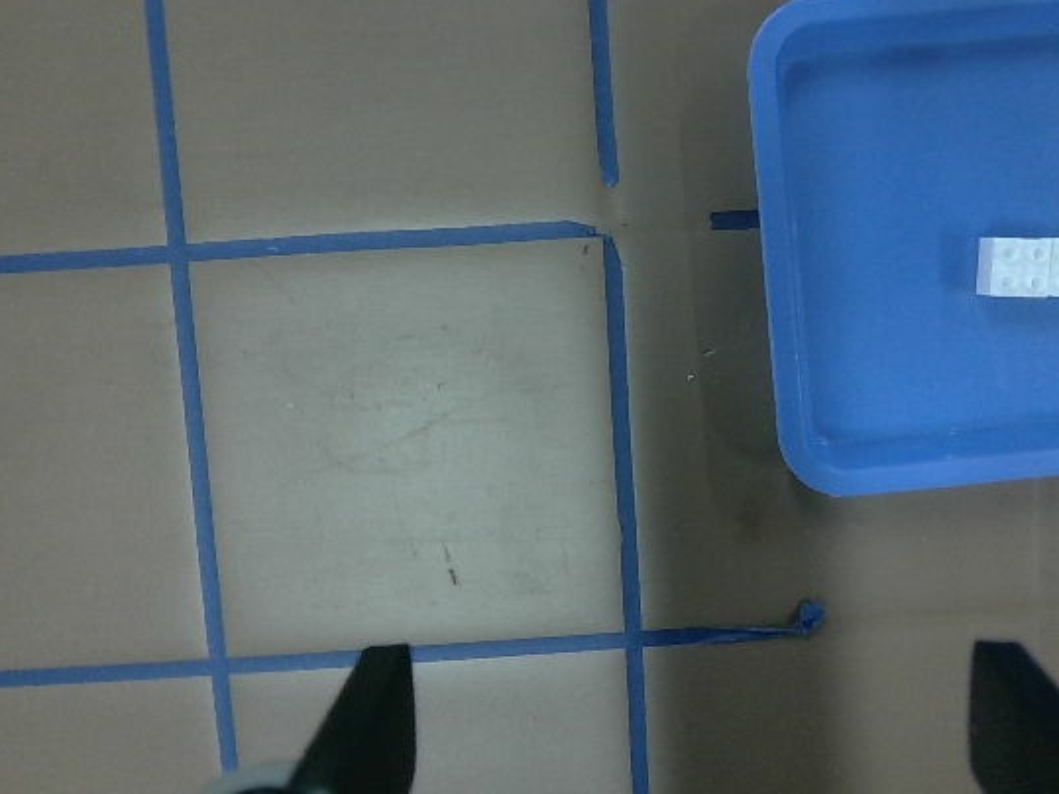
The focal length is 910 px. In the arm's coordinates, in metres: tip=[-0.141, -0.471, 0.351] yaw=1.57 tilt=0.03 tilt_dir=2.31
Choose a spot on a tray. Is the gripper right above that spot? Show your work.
Tray: at (932, 116)
Where the gripper would land: (636, 371)
Error right in the image ≈ 0.167 m
Error up in the image ≈ 0.140 m
Image right, in the arm's axes = (cos(yaw), sin(yaw)) = (cos(1.57), sin(1.57)) = (0.001, 1.000)
Image up, in the arm's axes = (-sin(yaw), cos(yaw)) = (-1.000, 0.001)
Move = error right × image right + error up × image up = 0.167 × (0.001, 1.000) + 0.140 × (-1.000, 0.001) = (-0.140, 0.167) m
Goal = tip + move = (-0.141, -0.471) + (-0.140, 0.167) = (-0.281, -0.304) m
Distance to move = √((-0.140)² + 0.167²) = 0.218 m
Lined up (within 0.02 m)? 0.218 ≥ 0.02, so no
